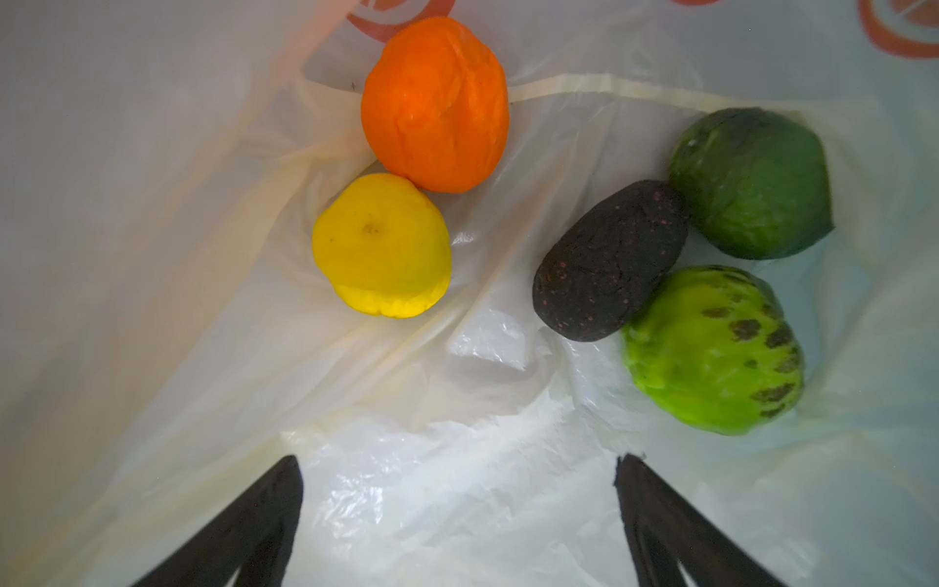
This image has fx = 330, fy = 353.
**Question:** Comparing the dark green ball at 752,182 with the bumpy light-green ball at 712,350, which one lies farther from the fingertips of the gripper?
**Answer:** The dark green ball.

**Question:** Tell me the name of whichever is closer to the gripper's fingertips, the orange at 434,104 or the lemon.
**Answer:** The lemon.

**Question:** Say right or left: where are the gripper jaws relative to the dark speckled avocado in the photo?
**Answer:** Left.

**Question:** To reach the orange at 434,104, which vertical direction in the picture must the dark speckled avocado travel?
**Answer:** Up.

